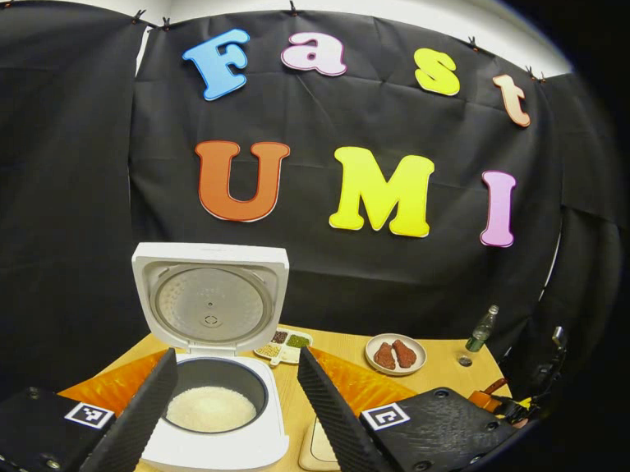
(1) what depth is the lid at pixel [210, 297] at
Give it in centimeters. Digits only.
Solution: 36
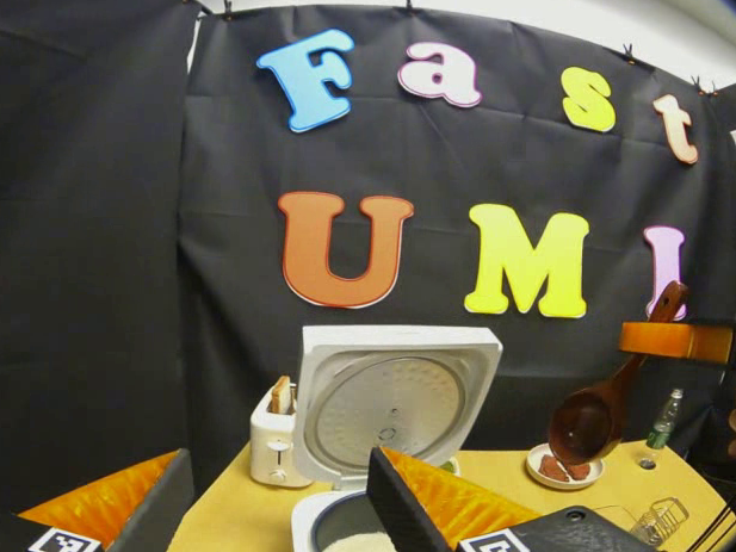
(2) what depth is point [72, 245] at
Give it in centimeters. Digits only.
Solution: 54
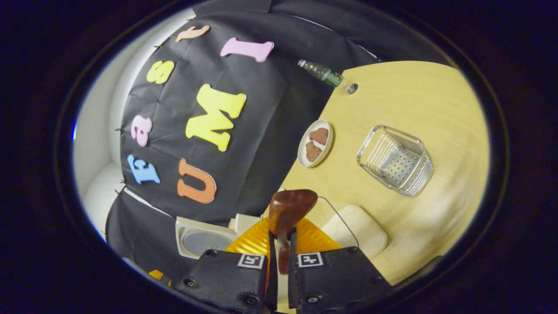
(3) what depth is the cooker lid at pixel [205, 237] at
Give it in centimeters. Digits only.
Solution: 34
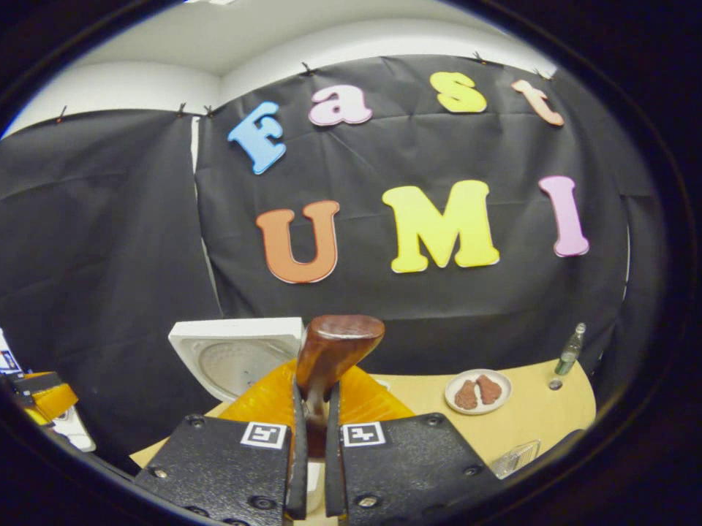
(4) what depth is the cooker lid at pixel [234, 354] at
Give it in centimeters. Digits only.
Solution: 29
